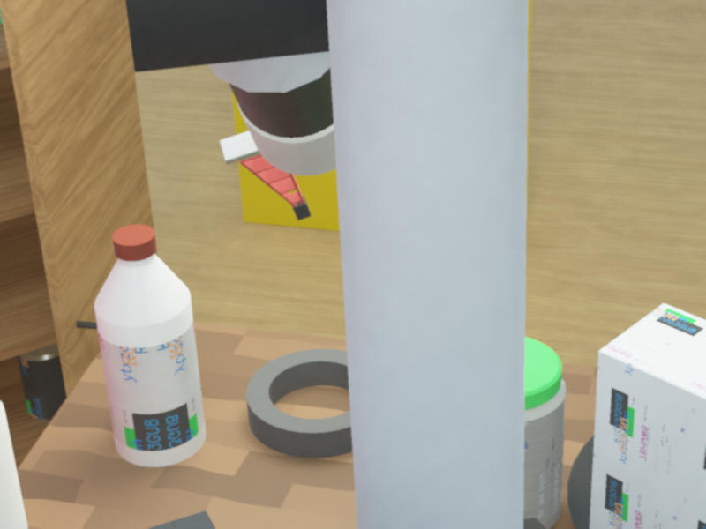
- Point (192, 264) — depth (m)?
= 2.91
- Find the real distance, not the image one, between the bottle near (149, 355) and point (694, 3). Measure in m.
= 3.10
- farther from camera: point (269, 420) or point (694, 3)?
= point (694, 3)
- The bottle near (149, 355) — depth (m)?
= 1.09
